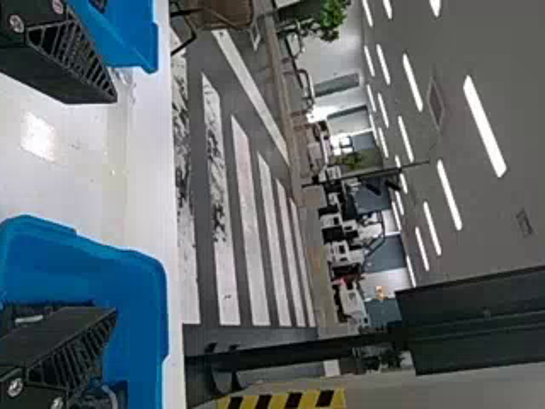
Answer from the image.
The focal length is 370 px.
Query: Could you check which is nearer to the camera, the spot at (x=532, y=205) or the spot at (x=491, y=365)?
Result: spot at (x=491, y=365)
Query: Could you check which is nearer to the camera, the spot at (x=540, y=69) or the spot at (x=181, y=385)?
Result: spot at (x=181, y=385)
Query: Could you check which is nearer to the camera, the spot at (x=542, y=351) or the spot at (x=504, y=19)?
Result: spot at (x=542, y=351)
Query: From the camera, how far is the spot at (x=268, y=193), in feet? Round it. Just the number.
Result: 16
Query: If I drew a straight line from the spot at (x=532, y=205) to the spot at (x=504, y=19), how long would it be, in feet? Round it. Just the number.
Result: 6
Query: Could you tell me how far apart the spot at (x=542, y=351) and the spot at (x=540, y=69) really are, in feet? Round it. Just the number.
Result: 9
